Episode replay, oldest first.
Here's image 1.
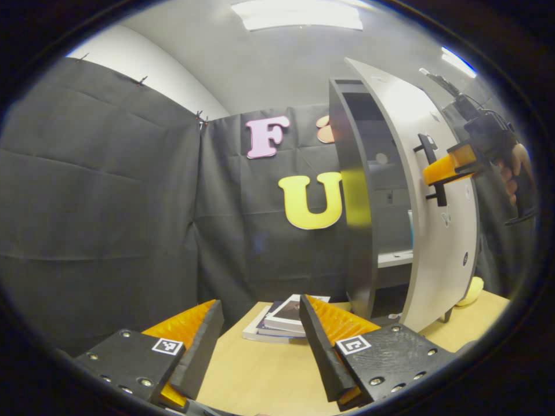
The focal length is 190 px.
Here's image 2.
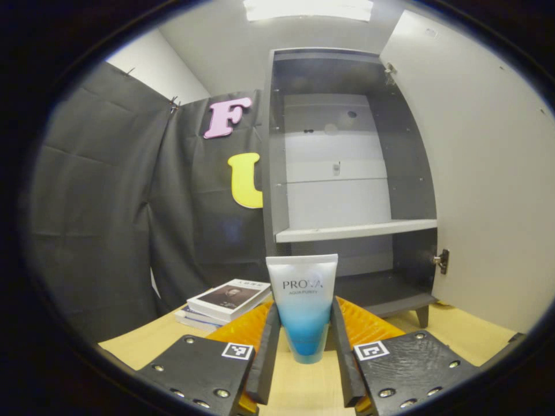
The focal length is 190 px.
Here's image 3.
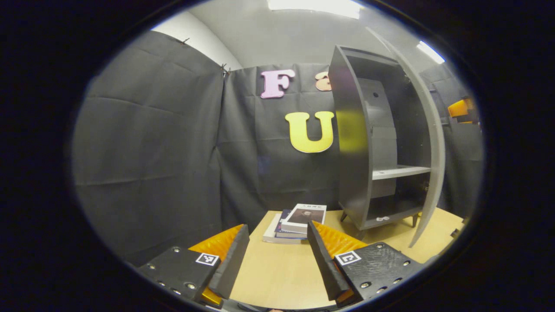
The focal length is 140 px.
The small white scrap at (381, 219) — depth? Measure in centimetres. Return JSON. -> {"answer_cm": 39.2}
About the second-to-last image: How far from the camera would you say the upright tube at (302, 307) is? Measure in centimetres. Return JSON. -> {"answer_cm": 12.2}
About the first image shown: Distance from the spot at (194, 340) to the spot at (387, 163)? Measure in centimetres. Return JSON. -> {"answer_cm": 90.1}
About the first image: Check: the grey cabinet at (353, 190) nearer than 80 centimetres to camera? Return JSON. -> {"answer": true}
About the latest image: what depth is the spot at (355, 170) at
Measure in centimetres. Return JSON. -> {"answer_cm": 50.0}
